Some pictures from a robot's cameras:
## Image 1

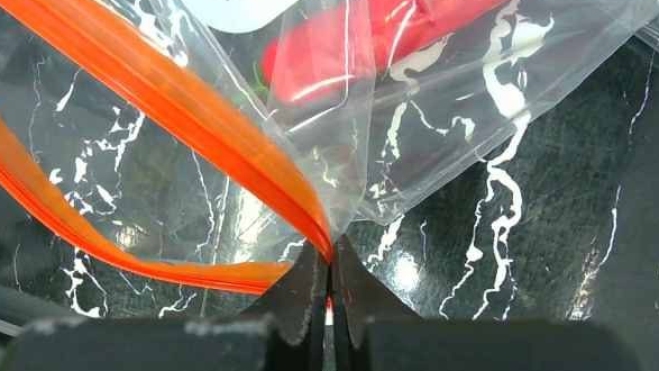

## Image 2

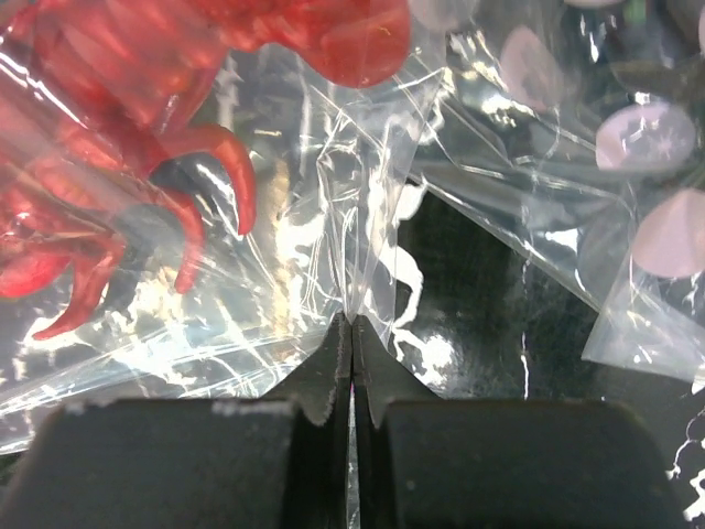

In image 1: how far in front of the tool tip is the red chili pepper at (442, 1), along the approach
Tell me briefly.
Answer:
About 0.097 m along the axis.
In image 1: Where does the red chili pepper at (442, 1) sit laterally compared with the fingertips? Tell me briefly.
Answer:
Just about 0.048 m right.
